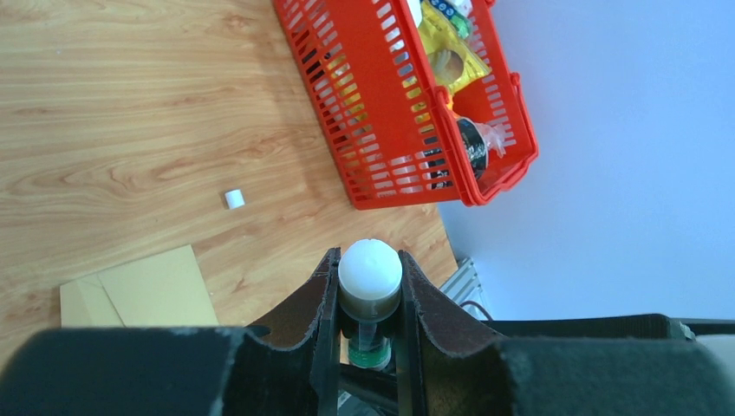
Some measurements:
> Tell me how wide the small white cap at [371, 269] is. Answer in cm. Tell me briefly.
Somewhere near 1.7 centimeters.
> Of the red basket and the small white cap at [371, 269], which has the smaller depth? Answer in a sentence.
The small white cap is nearer.
